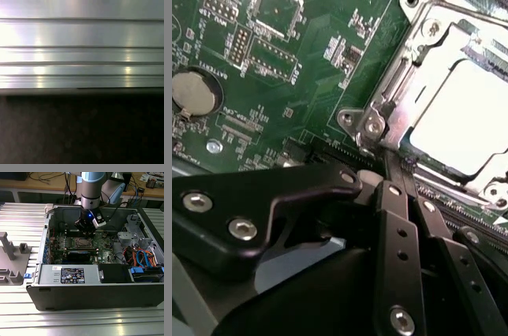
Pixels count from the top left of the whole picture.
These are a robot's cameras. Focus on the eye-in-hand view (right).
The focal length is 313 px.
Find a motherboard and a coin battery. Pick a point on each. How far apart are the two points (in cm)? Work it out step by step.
Motherboard: pixel (276, 119), depth ≈ 15.0 cm
Coin battery: pixel (195, 92), depth ≈ 13.8 cm
Offset across the image ≈ 3.5 cm
Depth offset = 15.0 - 13.8 = 1.2 cm
Straight-line distance = √(offset across the image² + depth offset²) = √(3.5² + 1.2²) = 3.7 cm
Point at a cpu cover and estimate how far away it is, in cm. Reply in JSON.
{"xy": [394, 87], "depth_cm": 13.4}
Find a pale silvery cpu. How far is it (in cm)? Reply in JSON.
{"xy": [470, 111], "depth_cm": 13.5}
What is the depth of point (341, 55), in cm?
13.4
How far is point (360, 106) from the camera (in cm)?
14.5
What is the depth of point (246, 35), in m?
0.131
